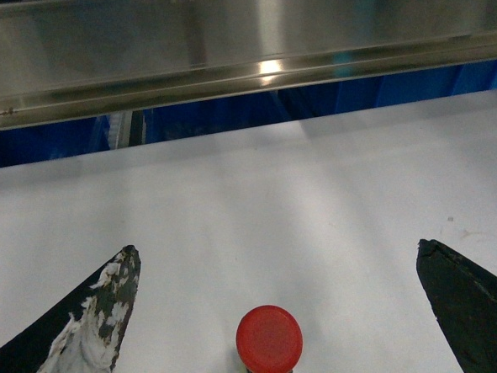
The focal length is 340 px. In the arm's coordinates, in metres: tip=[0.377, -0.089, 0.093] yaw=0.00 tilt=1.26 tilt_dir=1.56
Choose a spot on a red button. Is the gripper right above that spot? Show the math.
Red button: pixel (270, 337)
Where the gripper would land: (269, 355)
Offset right in the picture: about 0.001 m
Offset up in the picture: about 0.009 m
Picture right, in the arm's axes = (cos(yaw), sin(yaw)) = (cos(0.00), sin(0.00)) = (1.000, 0.000)
Picture up, in the arm's axes = (-sin(yaw), cos(yaw)) = (0.000, 1.000)
Move = offset right * picture right + offset up * picture up = 0.001 * (1.000, 0.000) + 0.009 * (0.000, 1.000) = (0.001, 0.009) m
Target = tip + move = (0.377, -0.089) + (0.001, 0.009) = (0.378, -0.080) m
Length of the move = sqrt(0.001^2 + 0.009^2) = 0.009 m
Lined up (within 0.02 m)? 0.009 < 0.02, so yes
